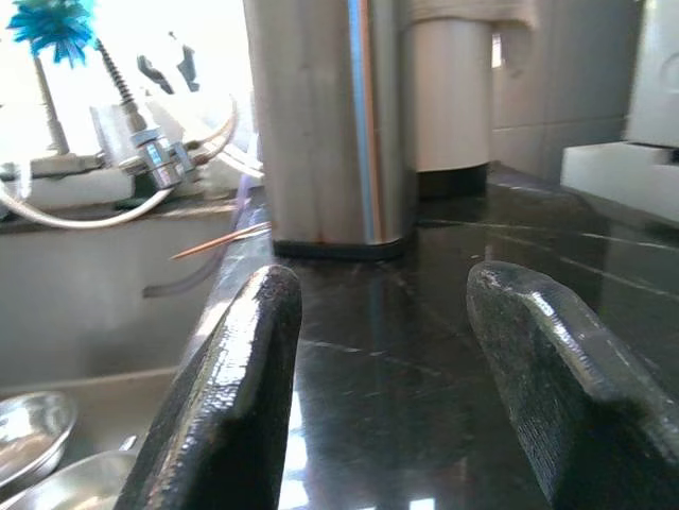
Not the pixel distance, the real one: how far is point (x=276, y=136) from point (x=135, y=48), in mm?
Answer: 355 mm
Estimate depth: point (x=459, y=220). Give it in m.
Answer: 0.379 m
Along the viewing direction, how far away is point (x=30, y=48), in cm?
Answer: 33.2 cm
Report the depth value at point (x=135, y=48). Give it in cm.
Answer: 52.9 cm
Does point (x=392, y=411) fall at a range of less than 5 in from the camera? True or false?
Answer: False
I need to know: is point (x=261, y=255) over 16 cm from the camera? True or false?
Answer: True
